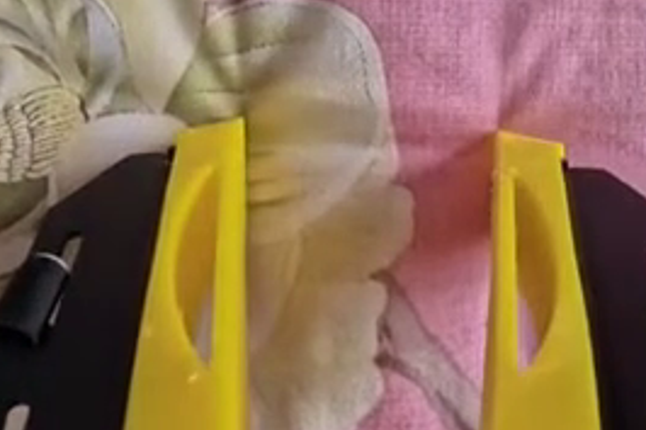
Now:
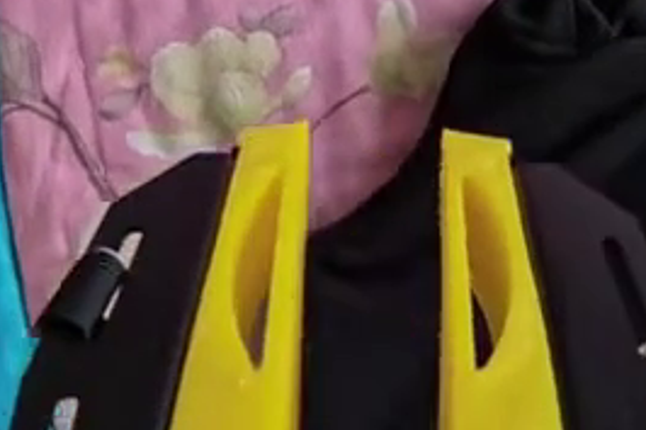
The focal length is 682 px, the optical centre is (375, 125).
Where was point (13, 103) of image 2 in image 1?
out of view
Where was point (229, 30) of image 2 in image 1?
out of view
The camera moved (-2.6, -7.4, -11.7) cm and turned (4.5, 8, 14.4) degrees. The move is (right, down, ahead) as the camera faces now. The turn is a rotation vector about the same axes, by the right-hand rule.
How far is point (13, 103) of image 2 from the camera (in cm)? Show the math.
Match in image 1: out of view, so can't triangulate
Depth by eye ≈ 27.6 cm
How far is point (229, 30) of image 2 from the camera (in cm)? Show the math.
Match in image 1: out of view, so can't triangulate
Depth by eye ≈ 30.3 cm
